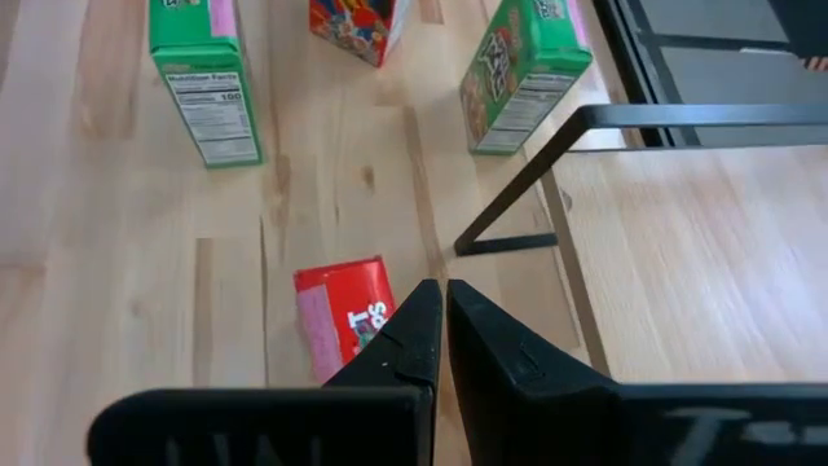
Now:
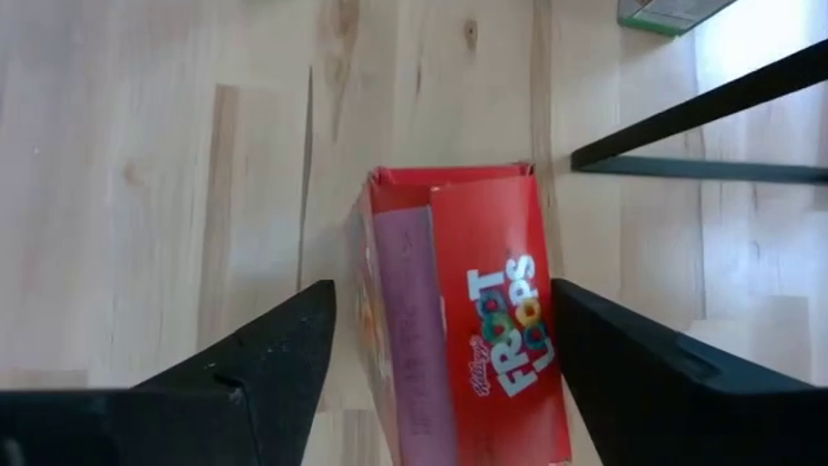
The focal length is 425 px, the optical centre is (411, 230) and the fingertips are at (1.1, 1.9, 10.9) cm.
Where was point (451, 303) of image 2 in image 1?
[340, 330]
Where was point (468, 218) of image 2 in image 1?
[349, 289]
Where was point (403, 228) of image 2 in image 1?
[313, 297]
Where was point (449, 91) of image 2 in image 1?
[359, 216]
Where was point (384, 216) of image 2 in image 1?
[303, 293]
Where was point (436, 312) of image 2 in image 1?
[334, 336]
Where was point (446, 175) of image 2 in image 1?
[335, 267]
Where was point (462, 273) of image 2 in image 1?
[345, 314]
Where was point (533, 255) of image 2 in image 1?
[384, 301]
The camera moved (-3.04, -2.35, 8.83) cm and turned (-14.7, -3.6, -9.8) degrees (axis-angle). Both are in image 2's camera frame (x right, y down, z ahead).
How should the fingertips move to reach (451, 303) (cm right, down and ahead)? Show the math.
Match in image 1: (340, 330)
Lens distortion: small
With the camera's turn undone = (340, 330) rotated by (14.7, 3.6, 9.8) degrees = (362, 208)
Shift in y = 208 - 303 = -95 px
Pixels from centre = 208 - 230 = -22 px
Depth = (focal length × move down - pixels from centre × move ahead) / shift = (425 × (-2.35) - (-22) × 8.83) / (-95) = (-998.75 - (-194.26)) / (-95) = -804.49 / (-95) = 8.5 cm
Right of the camera = (x - centre x) × depth / focal length = (451 - 411) × 8.5 / 425 = 0.8 cm
Down from the camera = (y - centre y) × depth / focal length = (303 - 230) × 8.5 / 425 = 1.5 cm
Offset = (right, down, depth) - fingertips = (0.8, 1.5, 8.5) - (1.1, 1.9, 10.9) = (-0.3, -0.4, -2.4) cm
Between the fingers? maybe
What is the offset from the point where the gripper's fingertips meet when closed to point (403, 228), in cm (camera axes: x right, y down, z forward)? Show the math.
Match in image 1: (313, 297)
Lens distortion: small
With the camera's turn undone = (313, 297) rotated by (14.7, 3.6, 9.8) degrees = (340, 172)
Shift in x = 340 - 403 = -63 px
Pixels from centre = 340 - 411 = -71 px
Depth = (focal length × move right - pixels from centre × move ahead) / shift = (425 × (-3.04) - (-71) × 8.83) / (-63) = (-1292 - (-626.93)) / (-63) = -665.07 / (-63) = 10.6 cm
Right of the camera = (x - centre x) × depth / focal length = (403 - 411) × 10.6 / 425 = -0.2 cm
Down from the camera = (y - centre y) × depth / focal length = (228 - 230) × 10.6 / 425 = 0.0 cm
Offset = (right, down, depth) - fingertips = (-0.2, 0.0, 10.6) - (1.1, 1.9, 10.9) = (-1.3, -1.9, -0.3) cm
Between the fingers? no
